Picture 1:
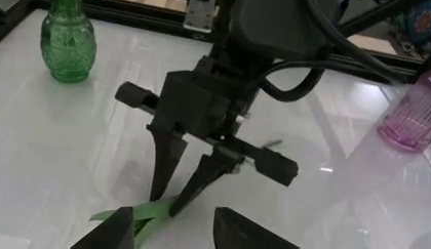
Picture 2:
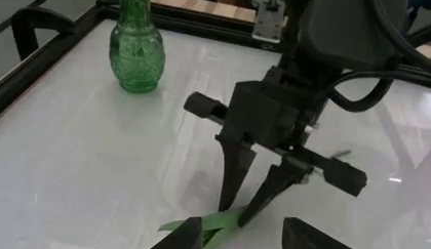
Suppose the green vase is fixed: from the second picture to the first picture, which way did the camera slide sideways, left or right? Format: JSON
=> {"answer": "right"}
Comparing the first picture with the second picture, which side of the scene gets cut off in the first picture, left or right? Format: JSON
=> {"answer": "left"}
